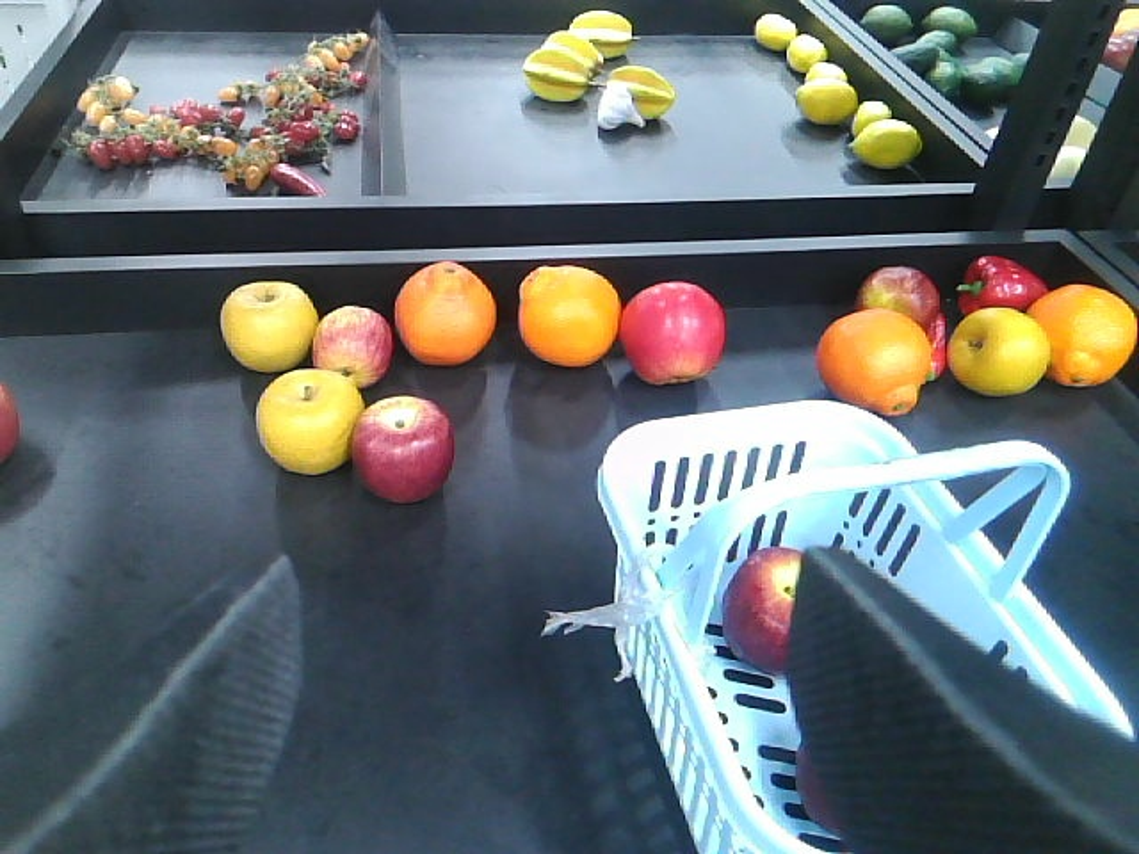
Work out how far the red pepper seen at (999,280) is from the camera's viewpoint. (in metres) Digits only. 0.860
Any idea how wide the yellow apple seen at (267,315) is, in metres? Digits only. 0.077
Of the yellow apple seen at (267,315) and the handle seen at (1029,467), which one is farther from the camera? yellow apple
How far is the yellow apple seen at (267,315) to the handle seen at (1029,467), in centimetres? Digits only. 57.5
